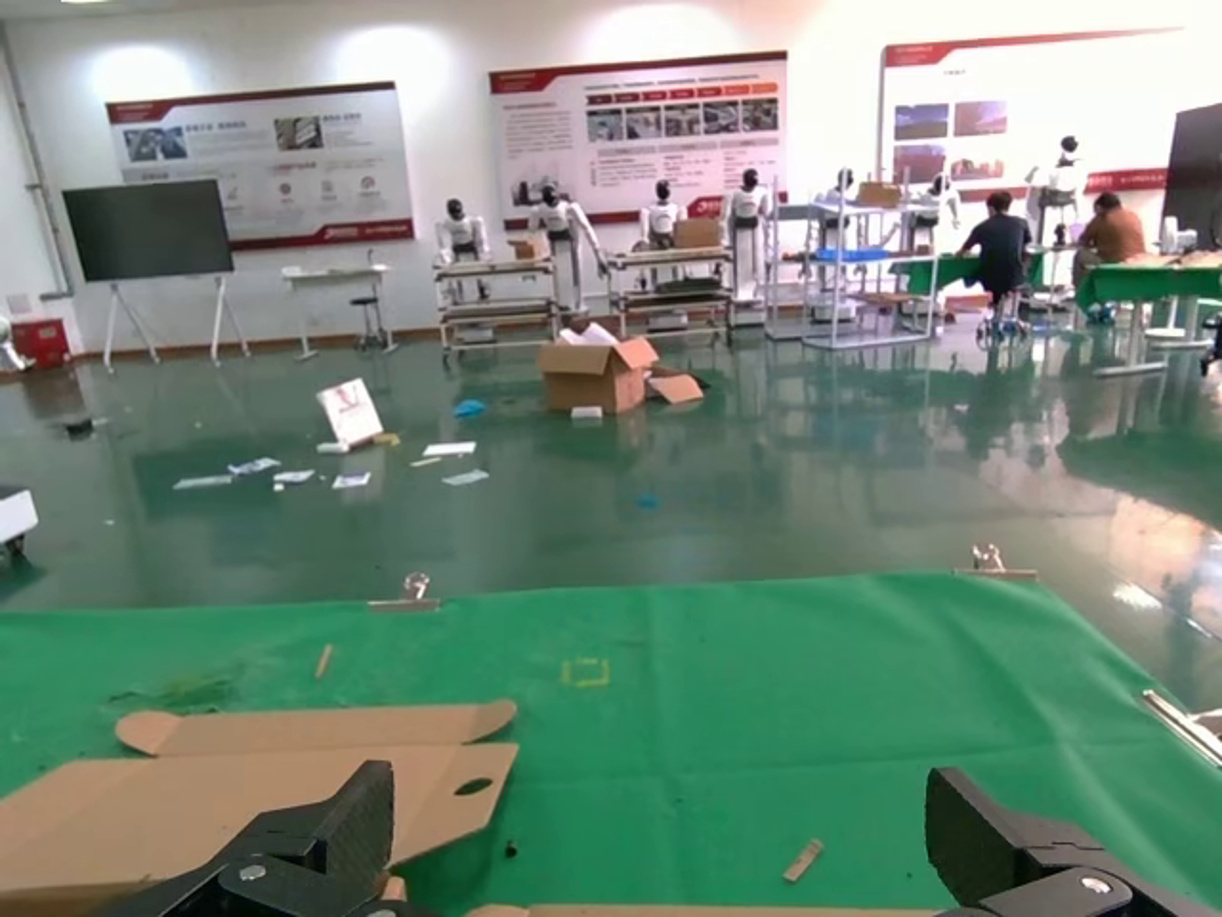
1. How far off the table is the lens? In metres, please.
0.353 m
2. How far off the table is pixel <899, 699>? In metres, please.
0.000 m
